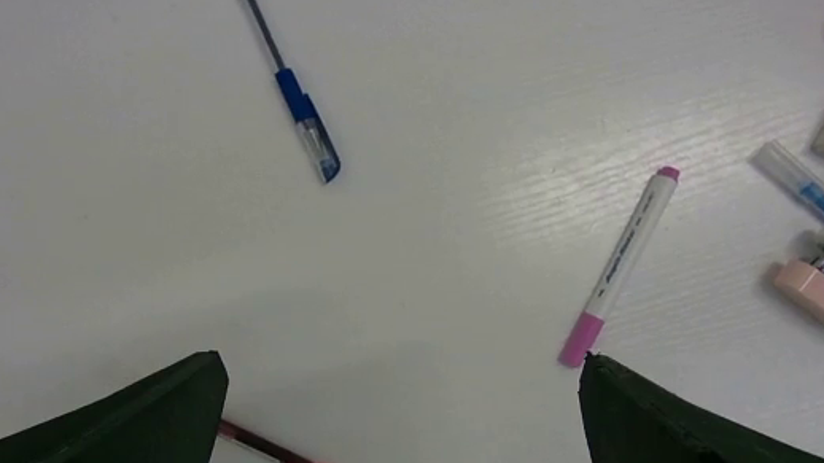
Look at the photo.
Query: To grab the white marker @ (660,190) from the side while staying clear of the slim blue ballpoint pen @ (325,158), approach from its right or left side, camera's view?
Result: right
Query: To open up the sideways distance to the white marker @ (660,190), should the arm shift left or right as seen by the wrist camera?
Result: left
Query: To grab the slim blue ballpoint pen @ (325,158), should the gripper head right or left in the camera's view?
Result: left
